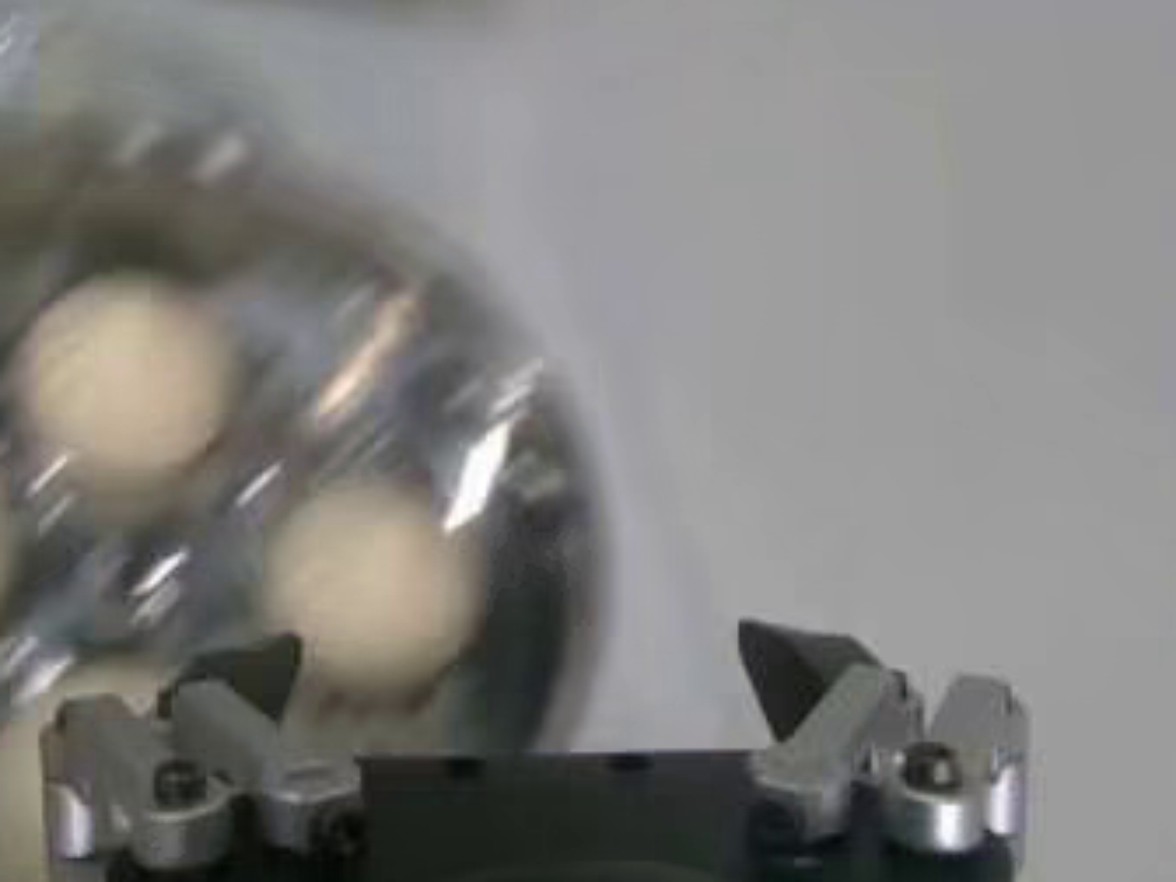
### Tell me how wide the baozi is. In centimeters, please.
6.9 cm

